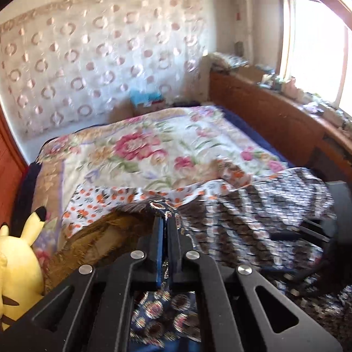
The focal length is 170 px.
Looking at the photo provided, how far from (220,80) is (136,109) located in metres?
1.05

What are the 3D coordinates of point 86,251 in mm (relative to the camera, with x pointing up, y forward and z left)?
(-96, 174, 113)

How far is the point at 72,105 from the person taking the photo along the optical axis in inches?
53.23

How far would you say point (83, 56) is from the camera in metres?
1.09

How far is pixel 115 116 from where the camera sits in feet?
5.43

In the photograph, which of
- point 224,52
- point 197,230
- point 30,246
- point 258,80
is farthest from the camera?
point 224,52

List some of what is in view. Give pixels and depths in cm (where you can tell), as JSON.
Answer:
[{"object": "floral bedspread", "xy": [142, 145], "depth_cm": 87.2}, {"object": "yellow plush toy", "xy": [11, 268]}, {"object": "orange-flowered white cloth", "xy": [104, 200], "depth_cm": 60.7}]

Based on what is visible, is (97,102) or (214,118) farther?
(97,102)

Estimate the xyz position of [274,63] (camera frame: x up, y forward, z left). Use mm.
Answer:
(1261, 1304, -1122)

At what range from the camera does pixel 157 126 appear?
1.02 m

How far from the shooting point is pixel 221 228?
0.27 meters

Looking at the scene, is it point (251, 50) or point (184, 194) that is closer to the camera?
point (184, 194)

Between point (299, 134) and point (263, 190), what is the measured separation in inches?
48.44

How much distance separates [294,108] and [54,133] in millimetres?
2352

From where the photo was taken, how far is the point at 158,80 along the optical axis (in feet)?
5.26

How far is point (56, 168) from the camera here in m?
0.69

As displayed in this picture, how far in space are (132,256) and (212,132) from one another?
102.5 centimetres

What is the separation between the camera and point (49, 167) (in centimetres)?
69.0
